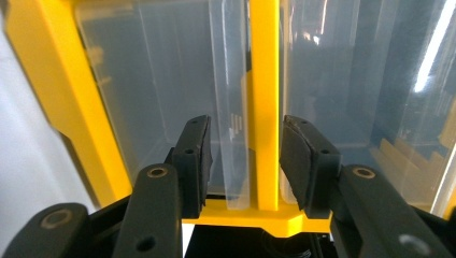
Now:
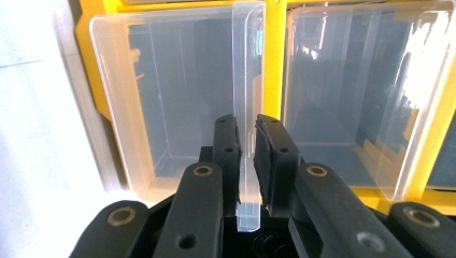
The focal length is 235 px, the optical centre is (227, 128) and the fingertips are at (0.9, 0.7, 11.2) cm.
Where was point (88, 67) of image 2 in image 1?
[31, 72]
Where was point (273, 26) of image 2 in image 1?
[262, 7]
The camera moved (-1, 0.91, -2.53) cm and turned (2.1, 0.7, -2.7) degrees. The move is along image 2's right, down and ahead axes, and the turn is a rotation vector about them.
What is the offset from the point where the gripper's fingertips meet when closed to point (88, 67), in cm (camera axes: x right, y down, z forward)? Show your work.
Match in image 1: (31, 72)
Lens distortion: small
With the camera's turn undone = (31, 72) rotated by (-2.1, -0.7, 2.7) degrees = (31, 71)
Disparity in x = 31 - 88 = -57 px
Pixels from centre = 31 - 227 = -196 px
Depth = (focal length · move right - pixels from centre · move ahead) / disparity = (235 · (-1) - (-196) · (-2.53)) / (-57) = (-235 - 495.88) / (-57) = -730.88 / (-57) = 12.8 cm
Right of the camera = (x - centre x) · depth / focal length = (88 - 227) · 12.8 / 235 = -7.6 cm
Down from the camera = (y - centre y) · depth / focal length = (67 - 128) · 12.8 / 235 = -3.3 cm
From the fingertips = (right, down, depth) - fingertips = (-7.6, -3.3, 12.8) - (0.9, 0.7, 11.2) = (-8.5, -4.0, 1.6) cm
If I closed now, would that point be between the fingertips? no
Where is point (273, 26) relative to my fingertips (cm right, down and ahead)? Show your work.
Match in image 1: (262, 7)
Lens distortion: small
With the camera's turn undone = (262, 7) rotated by (-2.1, -0.7, 2.7) degrees = (264, 20)
Disparity in x = 264 - 273 = -9 px, too small to triangulate
Estimated depth ≈ 9.8 cm
Right of the camera = (x - centre x) · depth / focal length = (273 - 227) · 9.8 / 235 = 1.9 cm
Down from the camera = (y - centre y) · depth / focal length = (26 - 128) · 9.8 / 235 = -4.3 cm
From the fingertips = (right, down, depth) - fingertips = (1.9, -4.3, 9.8) - (0.9, 0.7, 11.2) = (1.0, -5.0, -1.4) cm
If I closed now, would that point be between the fingertips? no
